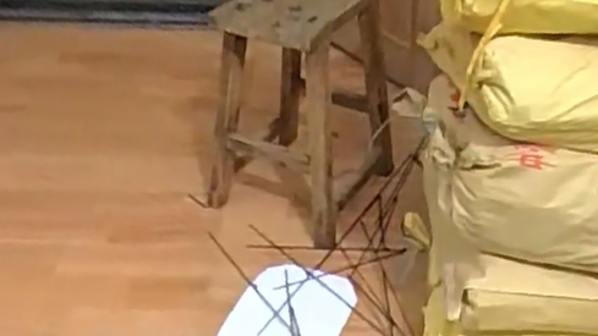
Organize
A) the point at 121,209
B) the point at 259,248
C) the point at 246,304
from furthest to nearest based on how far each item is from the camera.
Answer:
the point at 121,209
the point at 259,248
the point at 246,304

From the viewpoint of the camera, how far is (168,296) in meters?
1.59

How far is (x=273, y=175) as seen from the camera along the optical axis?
6.494 feet

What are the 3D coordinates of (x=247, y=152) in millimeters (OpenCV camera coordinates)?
(-126, -38, 1852)

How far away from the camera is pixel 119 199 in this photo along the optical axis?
6.501ft

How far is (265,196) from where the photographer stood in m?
1.90

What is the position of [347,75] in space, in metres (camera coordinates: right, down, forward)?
(0.192, -0.358, 2.838)

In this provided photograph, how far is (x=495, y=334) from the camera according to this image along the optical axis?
1.19m

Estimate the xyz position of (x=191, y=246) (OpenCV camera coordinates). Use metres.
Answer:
(-0.252, 0.187, 1.755)

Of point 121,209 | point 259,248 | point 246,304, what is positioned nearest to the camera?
point 246,304

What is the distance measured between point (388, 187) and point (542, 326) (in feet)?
2.58

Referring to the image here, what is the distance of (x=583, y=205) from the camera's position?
104.2cm

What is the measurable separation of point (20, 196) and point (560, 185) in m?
1.44

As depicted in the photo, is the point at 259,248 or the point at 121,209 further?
the point at 121,209

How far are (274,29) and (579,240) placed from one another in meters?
0.74

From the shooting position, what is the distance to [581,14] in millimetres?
979

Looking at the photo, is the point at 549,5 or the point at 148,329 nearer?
the point at 549,5

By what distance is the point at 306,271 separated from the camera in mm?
1632

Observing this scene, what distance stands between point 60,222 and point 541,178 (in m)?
1.24

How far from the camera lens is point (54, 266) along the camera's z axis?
176.6cm

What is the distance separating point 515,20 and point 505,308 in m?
0.45

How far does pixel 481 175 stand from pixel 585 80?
8.22 inches
